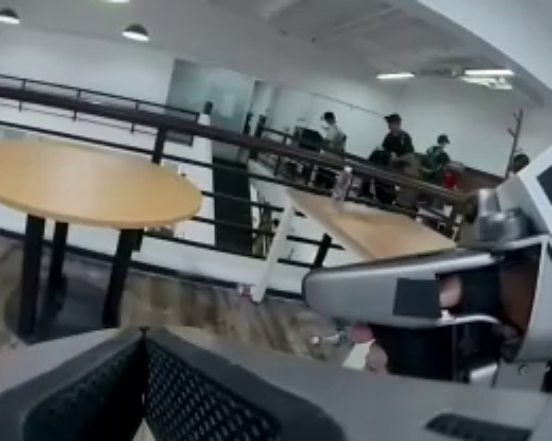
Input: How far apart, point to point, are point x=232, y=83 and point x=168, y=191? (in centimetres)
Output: 672 cm
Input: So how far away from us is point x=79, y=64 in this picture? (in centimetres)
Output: 555 cm
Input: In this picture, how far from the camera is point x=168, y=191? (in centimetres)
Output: 121 cm
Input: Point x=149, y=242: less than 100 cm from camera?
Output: no
